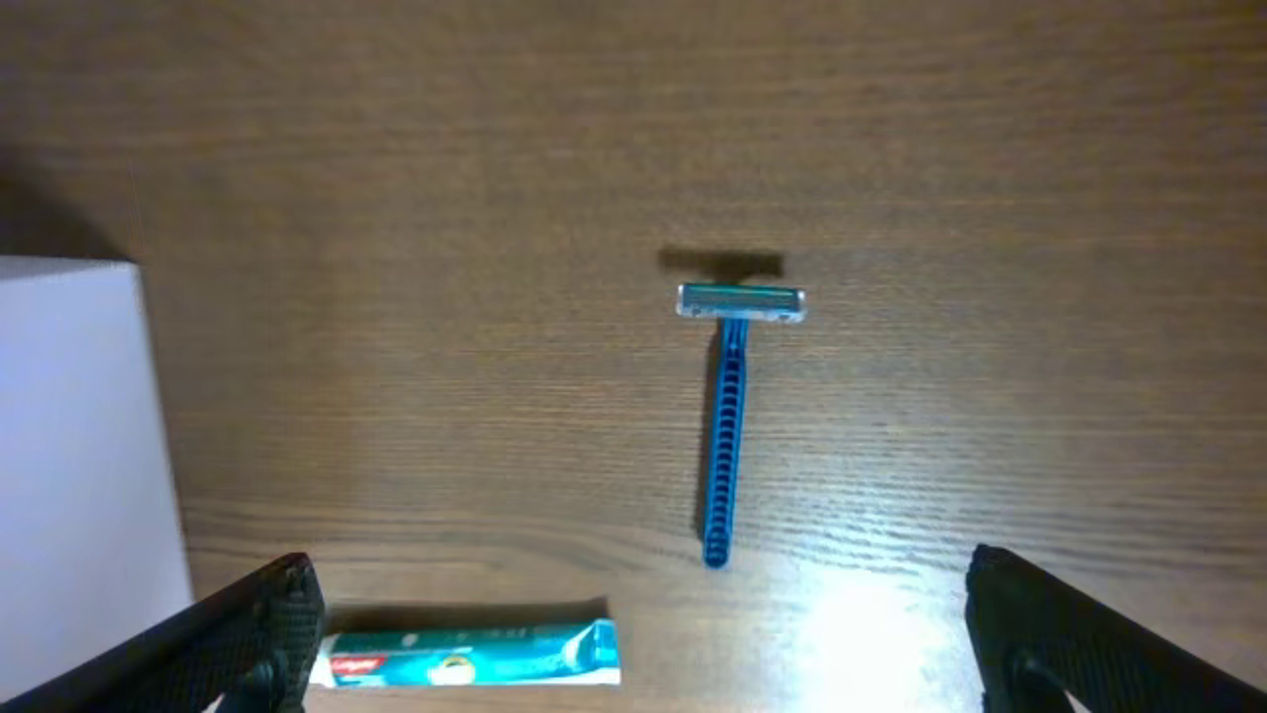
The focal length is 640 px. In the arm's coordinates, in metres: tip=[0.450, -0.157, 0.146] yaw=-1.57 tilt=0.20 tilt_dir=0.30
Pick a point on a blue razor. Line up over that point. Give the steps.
Blue razor: at (733, 304)
Spot straight below the gripper: (653, 349)
Gap right in the image ~ 0.028 m
Gap up in the image ~ 0.022 m
Image right, in the arm's axes = (cos(yaw), sin(yaw)) = (cos(-1.57), sin(-1.57)) = (0.001, -1.000)
Image up, in the arm's axes = (-sin(yaw), cos(yaw)) = (1.000, 0.001)
Move = gap right * image right + gap up * image up = 0.028 * (0.001, -1.000) + 0.022 * (1.000, 0.001) = (0.022, -0.028) m
Goal = tip + move = (0.450, -0.157) + (0.022, -0.028) = (0.472, -0.185) m
Distance to move = sqrt(0.022**2 + (-0.028)**2) = 0.036 m
Lined up before the move (within 0.02 m)? 0.036 >= 0.02, so no
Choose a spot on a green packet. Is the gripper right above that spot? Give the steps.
Green packet: at (561, 654)
Spot straight below the gripper: (653, 349)
Gap right in the image ~ -0.036 m
Gap up in the image ~ -0.131 m
Image right, in the arm's axes = (cos(yaw), sin(yaw)) = (cos(-1.57), sin(-1.57)) = (0.001, -1.000)
Image up, in the arm's axes = (-sin(yaw), cos(yaw)) = (1.000, 0.001)
Move = gap right * image right + gap up * image up = -0.036 * (0.001, -1.000) + (-0.131) * (1.000, 0.001) = (-0.131, 0.036) m
Goal = tip + move = (0.450, -0.157) + (-0.131, 0.036) = (0.319, -0.121) m
Distance to move = sqrt((-0.131)**2 + 0.036**2) = 0.136 m
Lined up (within 0.02 m)? 0.136 >= 0.02, so no
